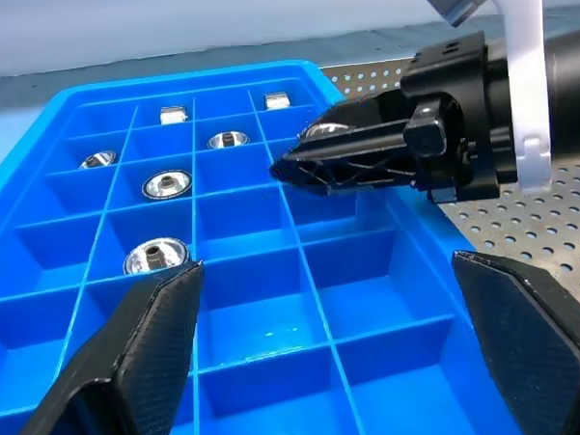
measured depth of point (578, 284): 215 millimetres
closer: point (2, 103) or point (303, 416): point (303, 416)
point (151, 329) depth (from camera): 71 millimetres
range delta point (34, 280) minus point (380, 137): 58 millimetres
